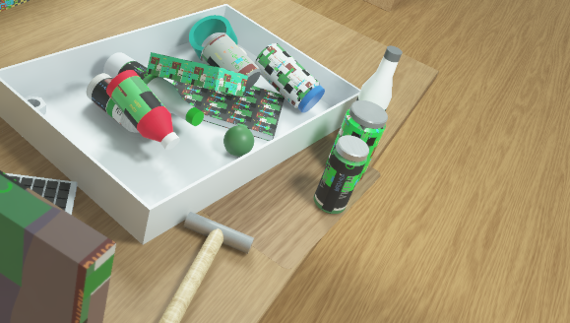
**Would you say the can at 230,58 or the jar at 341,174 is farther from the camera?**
The can

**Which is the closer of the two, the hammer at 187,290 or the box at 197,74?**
The hammer

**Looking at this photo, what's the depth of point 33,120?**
Around 1.064 metres

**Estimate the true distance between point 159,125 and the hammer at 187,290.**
Around 0.300 metres

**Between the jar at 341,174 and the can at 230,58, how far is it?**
Around 0.357 metres

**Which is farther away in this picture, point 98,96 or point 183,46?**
Point 183,46

